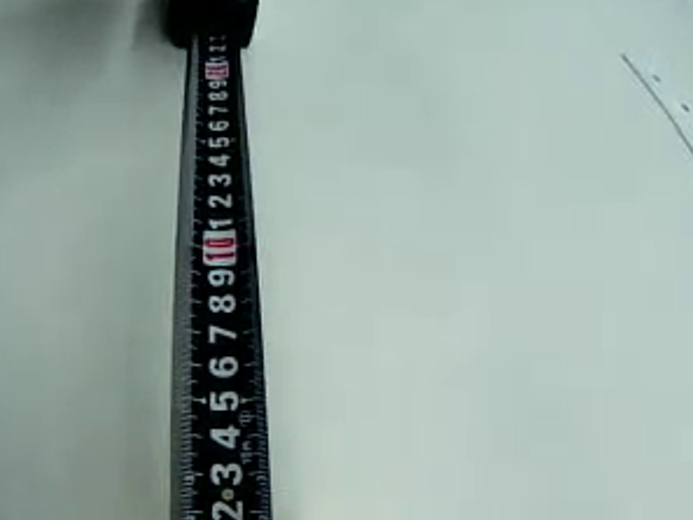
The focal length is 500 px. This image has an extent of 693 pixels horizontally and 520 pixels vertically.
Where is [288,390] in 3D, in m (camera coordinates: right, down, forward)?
(-0.017, 0.039, 0.144)

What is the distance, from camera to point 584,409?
0.540ft

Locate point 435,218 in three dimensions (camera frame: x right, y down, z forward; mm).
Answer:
(35, -17, 194)

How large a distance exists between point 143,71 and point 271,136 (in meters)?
0.077

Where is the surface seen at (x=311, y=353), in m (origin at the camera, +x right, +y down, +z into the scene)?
(-0.011, 0.029, 0.153)

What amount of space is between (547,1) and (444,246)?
32.8cm

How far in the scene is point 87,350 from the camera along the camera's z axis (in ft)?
0.447

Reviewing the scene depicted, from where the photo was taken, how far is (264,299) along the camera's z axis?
0.520 feet

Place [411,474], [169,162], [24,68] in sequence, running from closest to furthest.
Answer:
1. [411,474]
2. [169,162]
3. [24,68]

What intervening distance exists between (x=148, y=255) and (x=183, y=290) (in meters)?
0.027

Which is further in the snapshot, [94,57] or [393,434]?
[94,57]

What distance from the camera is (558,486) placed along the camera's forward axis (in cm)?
14.7

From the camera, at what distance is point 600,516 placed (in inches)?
5.69

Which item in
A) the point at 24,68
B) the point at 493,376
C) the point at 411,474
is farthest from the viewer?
the point at 24,68

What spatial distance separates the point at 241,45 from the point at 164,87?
0.045 meters

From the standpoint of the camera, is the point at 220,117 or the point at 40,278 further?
the point at 220,117

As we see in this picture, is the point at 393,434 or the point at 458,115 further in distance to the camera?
the point at 458,115

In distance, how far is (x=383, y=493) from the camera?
0.440ft

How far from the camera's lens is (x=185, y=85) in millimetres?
207

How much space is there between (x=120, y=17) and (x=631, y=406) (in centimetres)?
31.7

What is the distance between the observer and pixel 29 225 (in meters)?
0.156

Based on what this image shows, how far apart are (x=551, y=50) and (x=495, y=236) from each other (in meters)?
0.202

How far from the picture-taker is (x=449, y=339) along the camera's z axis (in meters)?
0.166
